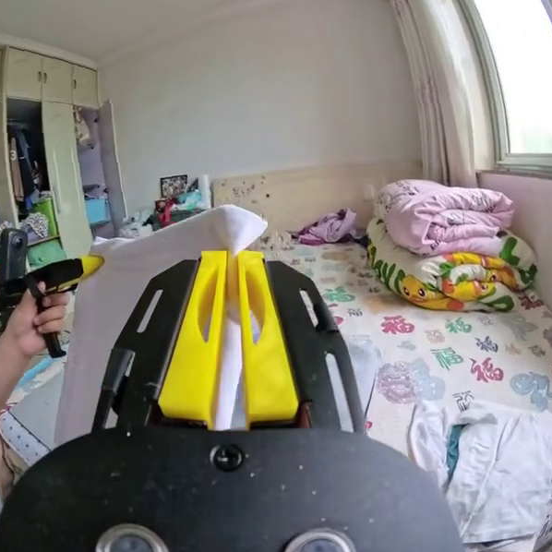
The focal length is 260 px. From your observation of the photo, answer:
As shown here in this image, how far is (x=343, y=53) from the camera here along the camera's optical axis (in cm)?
249.7

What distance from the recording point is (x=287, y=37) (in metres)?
2.532

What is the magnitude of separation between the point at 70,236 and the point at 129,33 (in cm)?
342.5

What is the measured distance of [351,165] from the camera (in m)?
2.990

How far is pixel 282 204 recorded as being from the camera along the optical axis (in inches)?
130.86

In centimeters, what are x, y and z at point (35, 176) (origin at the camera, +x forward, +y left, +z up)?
(245.0, 334.5, 139.4)

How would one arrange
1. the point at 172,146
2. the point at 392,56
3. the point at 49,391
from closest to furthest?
1. the point at 49,391
2. the point at 392,56
3. the point at 172,146

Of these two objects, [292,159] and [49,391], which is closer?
[49,391]

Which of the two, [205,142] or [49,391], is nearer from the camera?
[49,391]

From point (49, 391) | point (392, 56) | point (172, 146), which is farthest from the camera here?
point (172, 146)

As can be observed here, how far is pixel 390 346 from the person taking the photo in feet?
3.782

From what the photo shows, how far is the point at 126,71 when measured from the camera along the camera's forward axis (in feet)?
9.678

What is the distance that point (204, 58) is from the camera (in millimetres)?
2771

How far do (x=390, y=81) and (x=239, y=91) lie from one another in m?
1.935

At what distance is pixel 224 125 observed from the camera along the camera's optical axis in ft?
10.140

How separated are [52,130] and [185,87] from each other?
6.962ft

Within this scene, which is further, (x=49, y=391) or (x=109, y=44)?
(x=109, y=44)

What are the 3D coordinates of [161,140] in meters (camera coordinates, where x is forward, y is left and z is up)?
(3.293, 1.657, 2.031)

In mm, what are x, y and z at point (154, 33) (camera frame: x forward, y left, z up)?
(2663, 1710, 3818)

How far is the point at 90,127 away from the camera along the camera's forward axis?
10.591 feet

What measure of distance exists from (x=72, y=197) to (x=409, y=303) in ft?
14.412

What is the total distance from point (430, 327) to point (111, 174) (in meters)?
4.699

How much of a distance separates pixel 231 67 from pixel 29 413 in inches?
159.37
